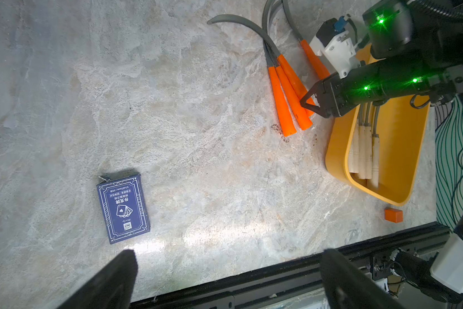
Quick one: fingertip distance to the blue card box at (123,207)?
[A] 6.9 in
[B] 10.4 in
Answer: B
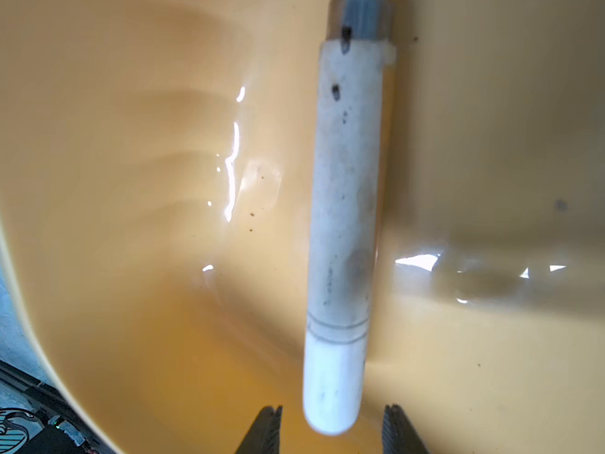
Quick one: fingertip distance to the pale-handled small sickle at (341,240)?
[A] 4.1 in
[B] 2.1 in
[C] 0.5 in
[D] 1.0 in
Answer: B
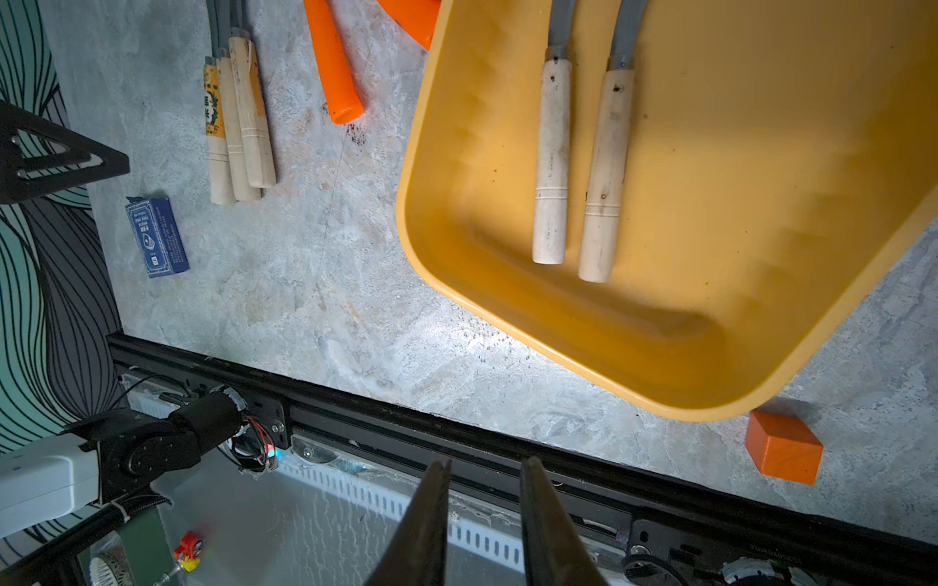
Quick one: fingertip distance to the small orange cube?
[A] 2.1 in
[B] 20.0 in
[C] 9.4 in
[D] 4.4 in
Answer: C
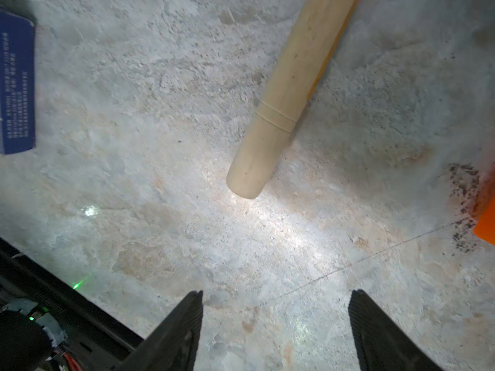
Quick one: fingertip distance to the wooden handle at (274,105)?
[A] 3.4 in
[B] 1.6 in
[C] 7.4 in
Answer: A
